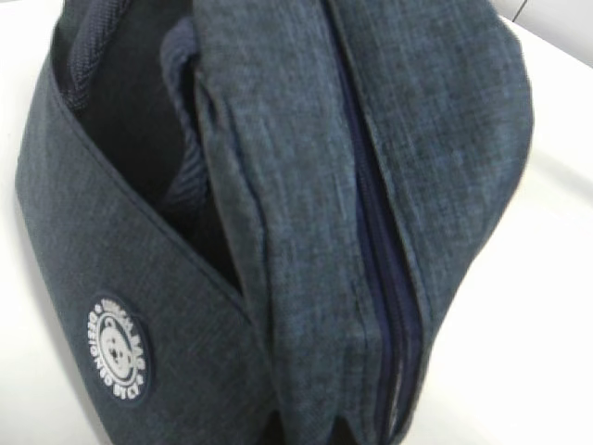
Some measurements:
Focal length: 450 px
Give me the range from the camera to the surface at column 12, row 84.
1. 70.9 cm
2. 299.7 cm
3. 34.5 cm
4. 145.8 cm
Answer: 3.
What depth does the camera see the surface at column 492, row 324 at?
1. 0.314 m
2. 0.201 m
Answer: 1.
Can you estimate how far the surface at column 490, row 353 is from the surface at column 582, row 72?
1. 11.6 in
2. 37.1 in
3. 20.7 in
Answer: 3.
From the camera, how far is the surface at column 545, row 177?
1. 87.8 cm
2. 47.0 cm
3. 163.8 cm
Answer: 2.
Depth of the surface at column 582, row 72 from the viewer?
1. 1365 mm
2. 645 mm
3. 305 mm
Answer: 2.
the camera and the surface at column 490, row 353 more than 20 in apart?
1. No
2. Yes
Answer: 1.
